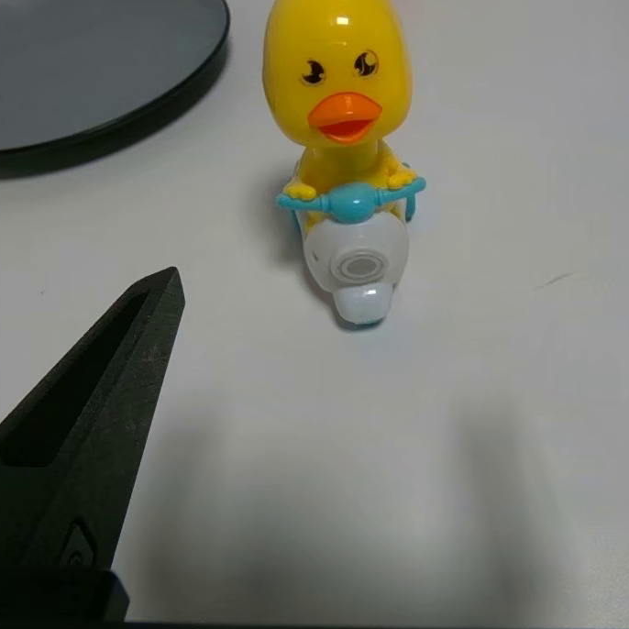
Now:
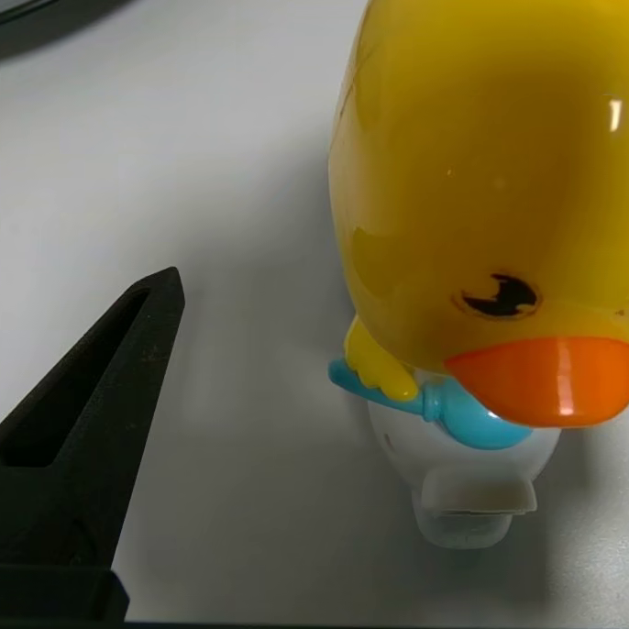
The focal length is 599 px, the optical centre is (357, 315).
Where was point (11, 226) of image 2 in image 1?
[93, 232]
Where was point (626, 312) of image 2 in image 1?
[354, 74]
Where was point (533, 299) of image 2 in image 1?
[322, 70]
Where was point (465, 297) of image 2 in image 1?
[303, 77]
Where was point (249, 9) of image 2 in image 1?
[229, 127]
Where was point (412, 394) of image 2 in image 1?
[313, 196]
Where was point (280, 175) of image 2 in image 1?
[251, 192]
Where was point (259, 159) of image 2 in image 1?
[238, 187]
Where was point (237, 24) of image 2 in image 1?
[222, 133]
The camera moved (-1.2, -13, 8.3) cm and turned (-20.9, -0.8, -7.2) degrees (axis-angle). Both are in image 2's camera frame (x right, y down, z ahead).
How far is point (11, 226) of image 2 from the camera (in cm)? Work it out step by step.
In image 1: (93, 232)
Lens distortion: small
With the camera's turn undone = (93, 232) rotated by (20.9, 0.8, 7.2) degrees = (96, -51)
Disparity in y = -51 − 226 = -277 px
Pixels from centre = -51 − 315 = -366 px
Depth = (focal length × move down − pixels from centre × move ahead) / disparity = (599 × (-13) − (-366) × 8.3) / (-277) = (-7787 − (-3037.8)) / (-277) = -4749.2 / (-277) = 17.1 cm
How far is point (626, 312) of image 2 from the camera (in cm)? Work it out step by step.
In image 1: (354, 74)
Lens distortion: small
With the camera's turn undone = (354, 74) rotated by (20.9, 0.8, 7.2) degrees = (417, -237)
Disparity in y = -237 − 312 = -549 px
Pixels from centre = -237 − 315 = -552 px
Depth = (focal length × move down − pixels from centre × move ahead) / disparity = (599 × (-13) − (-552) × 8.3) / (-549) = (-7787 − (-4581.6)) / (-549) = -3205.4 / (-549) = 5.8 cm
